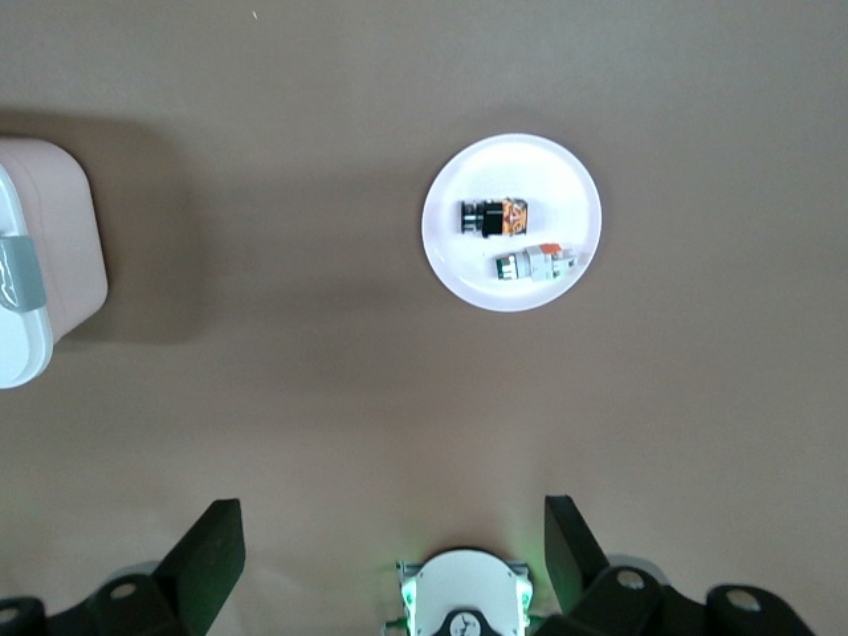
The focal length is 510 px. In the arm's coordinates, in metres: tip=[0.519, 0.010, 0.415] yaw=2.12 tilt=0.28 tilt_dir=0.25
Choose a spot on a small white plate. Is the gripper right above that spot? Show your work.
Small white plate: at (531, 168)
Spot straight below the gripper: (444, 231)
Offset right in the picture: about 0.089 m
Offset up in the picture: about 0.064 m
Picture right, in the arm's axes = (cos(yaw), sin(yaw)) = (cos(2.12), sin(2.12)) = (-0.522, 0.853)
Picture up, in the arm's axes = (-sin(yaw), cos(yaw)) = (-0.853, -0.522)
Move = offset right * picture right + offset up * picture up = 0.089 * (-0.522, 0.853) + 0.064 * (-0.853, -0.522) = (-0.101, 0.043) m
Target = tip + move = (0.519, 0.010) + (-0.101, 0.043) = (0.418, 0.053) m
Distance to move = sqrt((-0.101)^2 + 0.043^2) = 0.110 m
Lined up (within 0.02 m)? 0.110 >= 0.02, so no
